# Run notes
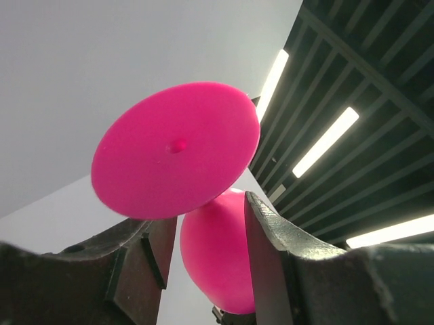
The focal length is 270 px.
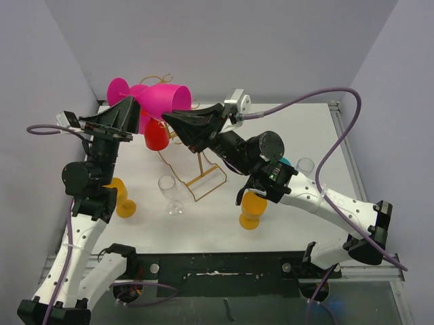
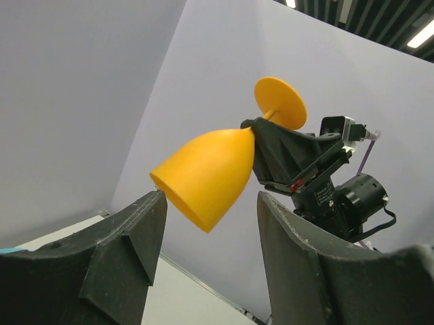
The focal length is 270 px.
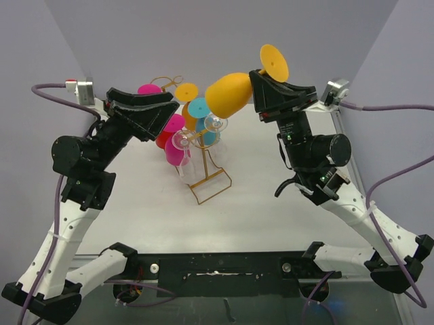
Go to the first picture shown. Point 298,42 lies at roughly 2.3 m from the camera.
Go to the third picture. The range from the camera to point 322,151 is 0.3 m.
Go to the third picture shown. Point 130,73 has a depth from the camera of 0.8 m.
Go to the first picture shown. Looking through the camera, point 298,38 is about 2.3 m away.
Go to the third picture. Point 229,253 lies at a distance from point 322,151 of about 0.7 m.
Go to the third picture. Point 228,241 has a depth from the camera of 0.9 m.
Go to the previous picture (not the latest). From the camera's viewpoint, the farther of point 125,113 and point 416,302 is point 125,113.
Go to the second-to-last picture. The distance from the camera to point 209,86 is 0.9 m.
